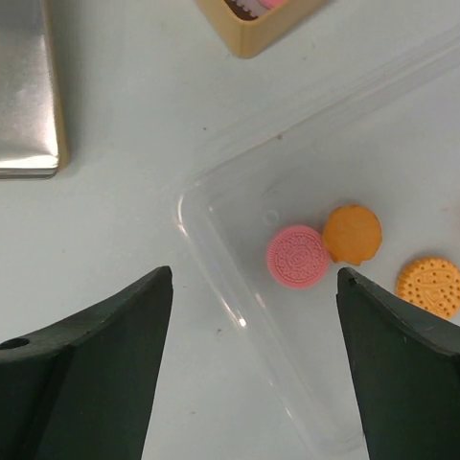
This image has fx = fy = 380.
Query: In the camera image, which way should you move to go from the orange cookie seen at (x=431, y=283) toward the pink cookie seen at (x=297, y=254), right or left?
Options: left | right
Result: left
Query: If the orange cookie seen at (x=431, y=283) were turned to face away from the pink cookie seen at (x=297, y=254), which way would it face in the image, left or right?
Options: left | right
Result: right
